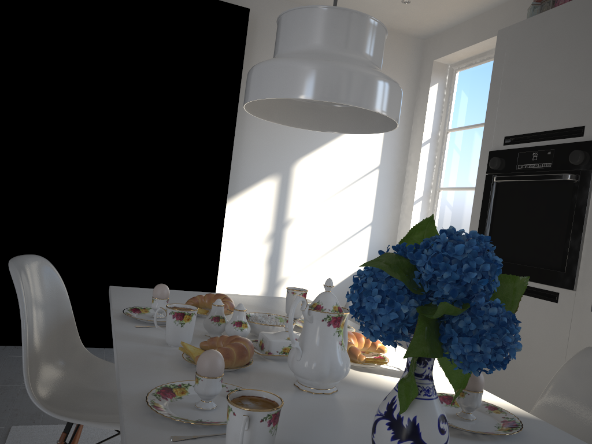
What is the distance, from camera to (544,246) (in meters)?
2.24

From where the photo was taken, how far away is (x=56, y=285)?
1.56 m

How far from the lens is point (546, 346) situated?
85.8 inches

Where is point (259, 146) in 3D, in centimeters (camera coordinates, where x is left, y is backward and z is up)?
(27, -379, 71)

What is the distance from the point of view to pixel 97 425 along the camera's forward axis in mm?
1270

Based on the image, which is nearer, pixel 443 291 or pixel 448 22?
pixel 443 291

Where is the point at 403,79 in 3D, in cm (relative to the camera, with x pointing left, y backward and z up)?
(-87, -417, 132)

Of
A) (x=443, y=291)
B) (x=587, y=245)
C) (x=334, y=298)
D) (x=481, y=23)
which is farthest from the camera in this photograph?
(x=481, y=23)

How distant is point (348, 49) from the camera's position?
1.10 m

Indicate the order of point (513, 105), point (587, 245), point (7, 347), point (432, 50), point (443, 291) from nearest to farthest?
point (443, 291) → point (587, 245) → point (513, 105) → point (7, 347) → point (432, 50)

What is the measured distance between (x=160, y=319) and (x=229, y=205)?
2.33 m

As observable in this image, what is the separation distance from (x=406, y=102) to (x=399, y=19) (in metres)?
0.64

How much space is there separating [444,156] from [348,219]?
2.99ft

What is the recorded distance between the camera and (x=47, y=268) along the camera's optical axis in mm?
1535

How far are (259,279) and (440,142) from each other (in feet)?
5.96

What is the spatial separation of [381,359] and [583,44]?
1759 mm

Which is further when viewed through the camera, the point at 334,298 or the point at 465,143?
the point at 465,143

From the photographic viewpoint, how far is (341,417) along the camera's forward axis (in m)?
0.92

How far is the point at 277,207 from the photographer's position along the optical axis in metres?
3.88

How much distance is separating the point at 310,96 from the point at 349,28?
7.5 inches

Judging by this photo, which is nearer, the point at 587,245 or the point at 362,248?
the point at 587,245

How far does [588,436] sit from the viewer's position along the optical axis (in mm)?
1184

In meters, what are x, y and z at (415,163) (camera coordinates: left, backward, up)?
(-0.96, -4.14, 0.64)
